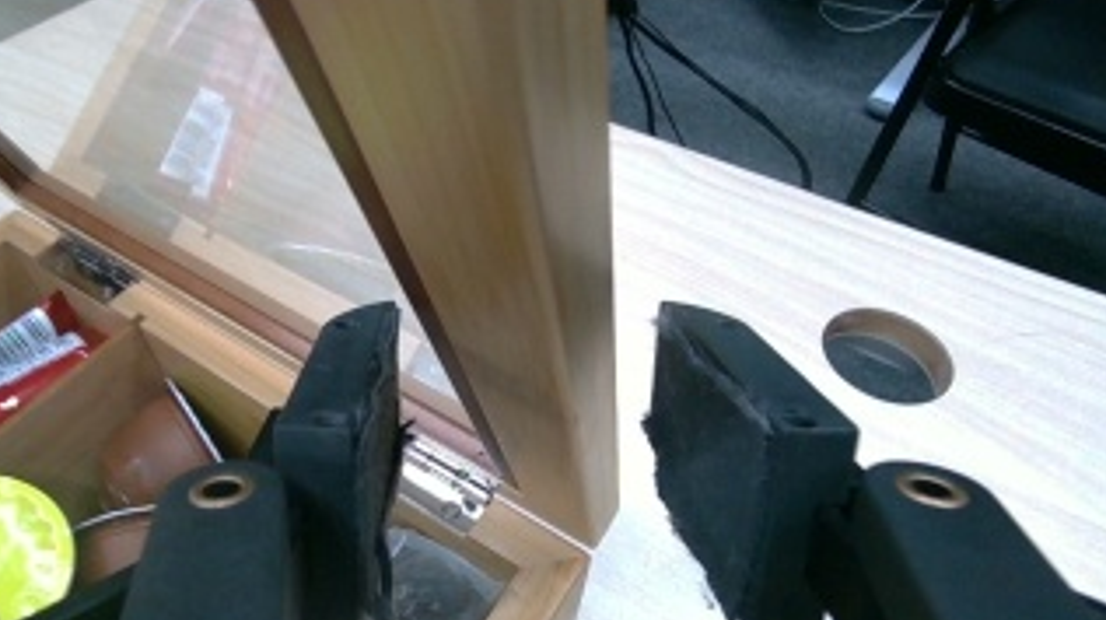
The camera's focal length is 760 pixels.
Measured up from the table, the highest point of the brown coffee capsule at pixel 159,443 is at 0.060 m.
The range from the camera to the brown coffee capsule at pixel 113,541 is 0.201 m.
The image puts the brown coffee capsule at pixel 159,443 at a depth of 0.222 m.
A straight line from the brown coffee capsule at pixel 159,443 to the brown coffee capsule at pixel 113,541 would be 0.031 m long.
